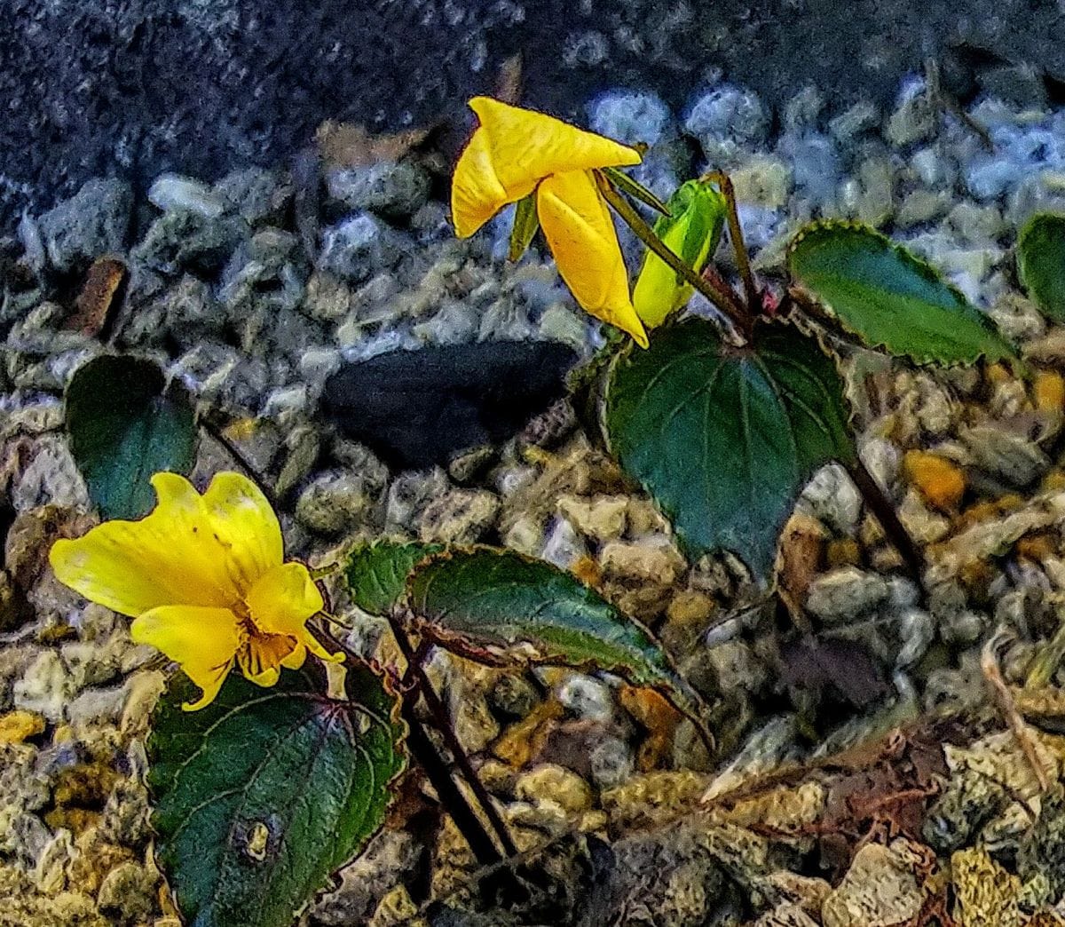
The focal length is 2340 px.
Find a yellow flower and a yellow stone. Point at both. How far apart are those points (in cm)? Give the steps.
Yellow flower: pixel (202, 582), depth ~ 14.6 cm
Yellow stone: pixel (935, 479), depth ~ 18.9 cm
Difference across the image ~ 5.3 cm
Depth difference = 18.9 - 14.6 = 4.3 cm
Distance = sqrt(difference across the image**2 + depth difference**2) = sqrt(5.3**2 + 4.3**2) = 6.8 cm
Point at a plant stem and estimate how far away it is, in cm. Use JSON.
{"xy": [451, 734], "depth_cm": 15.6}
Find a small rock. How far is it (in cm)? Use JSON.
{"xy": [382, 187], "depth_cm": 23.2}
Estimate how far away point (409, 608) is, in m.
0.15
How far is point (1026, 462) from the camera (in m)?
0.19
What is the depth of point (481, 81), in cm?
23.7
